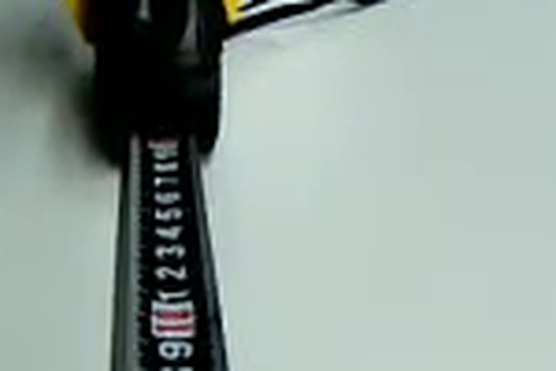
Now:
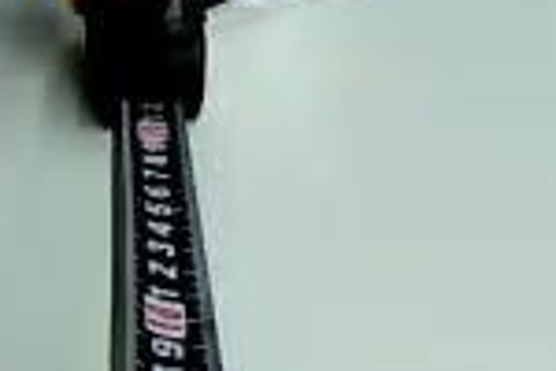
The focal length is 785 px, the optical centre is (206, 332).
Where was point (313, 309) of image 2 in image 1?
[330, 363]
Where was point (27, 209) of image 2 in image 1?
[34, 246]
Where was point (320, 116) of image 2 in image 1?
[339, 152]
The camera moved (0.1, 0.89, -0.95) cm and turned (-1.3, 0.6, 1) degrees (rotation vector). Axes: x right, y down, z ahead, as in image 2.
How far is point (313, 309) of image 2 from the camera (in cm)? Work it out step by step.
In image 1: (330, 363)
Lens distortion: small
Without the rotation = (330, 363) rotated by (1.3, -0.6, -1) degrees = (322, 343)
Parallax in y = 343 - 309 = 34 px
Pixels from centre = 343 - 332 = 11 px
Depth = (focal length × move down - pixels from centre × move ahead) / parallax = (785 × 0.89 - 11 × (-0.95)) / 34 = (698.65 - (-10.45)) / 34 = 709.1 / 34 = 20.9 cm
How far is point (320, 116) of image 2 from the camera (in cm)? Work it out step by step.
In image 1: (339, 152)
Lens distortion: too large to triangulate
Estimated depth ≈ 28.7 cm
